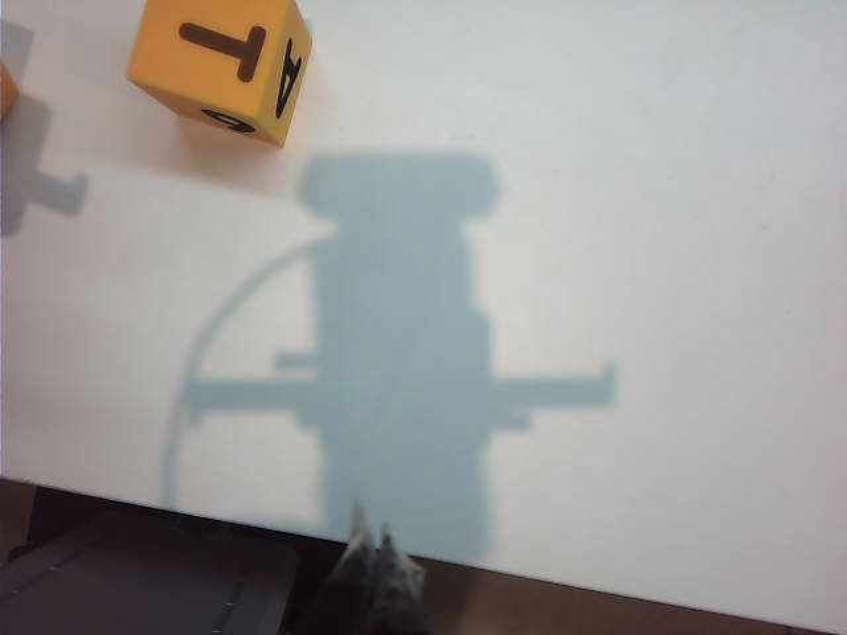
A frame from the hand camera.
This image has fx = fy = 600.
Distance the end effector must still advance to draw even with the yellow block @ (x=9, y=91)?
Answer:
213 mm.
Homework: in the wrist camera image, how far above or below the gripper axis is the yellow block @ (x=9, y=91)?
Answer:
Up by 27 mm.
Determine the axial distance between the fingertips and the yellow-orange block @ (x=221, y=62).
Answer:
179 mm.
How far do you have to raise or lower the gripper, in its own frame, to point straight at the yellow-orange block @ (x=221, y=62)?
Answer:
Up by 44 mm.
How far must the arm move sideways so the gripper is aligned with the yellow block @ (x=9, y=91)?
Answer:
Left by 183 mm.
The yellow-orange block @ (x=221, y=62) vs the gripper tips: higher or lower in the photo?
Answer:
Higher.
